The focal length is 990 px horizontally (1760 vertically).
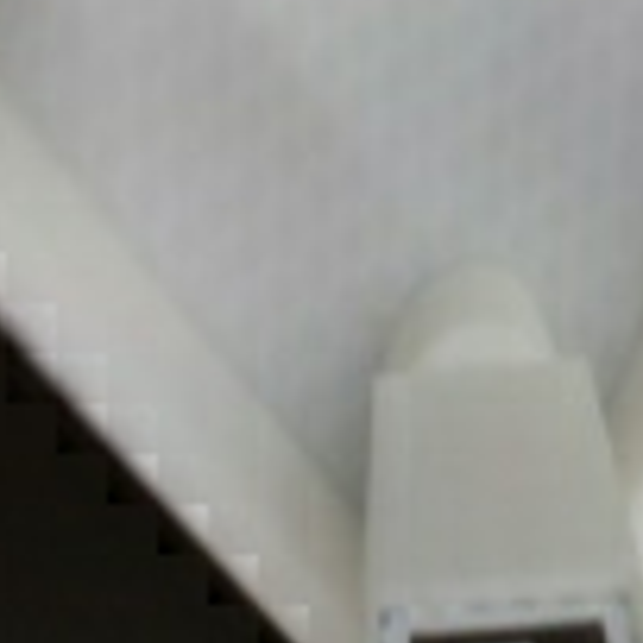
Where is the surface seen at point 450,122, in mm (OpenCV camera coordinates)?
(22, -19, 169)

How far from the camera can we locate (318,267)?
175 millimetres

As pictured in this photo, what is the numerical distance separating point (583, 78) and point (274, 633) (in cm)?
7.9

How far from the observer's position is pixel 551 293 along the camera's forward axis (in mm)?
172

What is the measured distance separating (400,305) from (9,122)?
6.7 centimetres

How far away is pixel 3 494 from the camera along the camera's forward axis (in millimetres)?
185

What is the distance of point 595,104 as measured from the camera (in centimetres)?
16.7

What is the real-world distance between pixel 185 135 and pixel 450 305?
48mm

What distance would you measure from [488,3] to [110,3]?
63 mm

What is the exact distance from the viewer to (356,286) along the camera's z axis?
0.17m

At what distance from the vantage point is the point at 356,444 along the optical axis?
0.18m

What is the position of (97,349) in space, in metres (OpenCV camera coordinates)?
(-0.033, 0.002, 0.157)

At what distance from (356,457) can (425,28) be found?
4.5cm

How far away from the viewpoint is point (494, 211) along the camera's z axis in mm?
171

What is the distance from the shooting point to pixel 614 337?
17.1 centimetres

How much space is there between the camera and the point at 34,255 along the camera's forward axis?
0.16m

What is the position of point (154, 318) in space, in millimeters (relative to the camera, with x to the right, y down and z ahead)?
(-27, 0, 172)

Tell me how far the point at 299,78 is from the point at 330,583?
1.90 inches
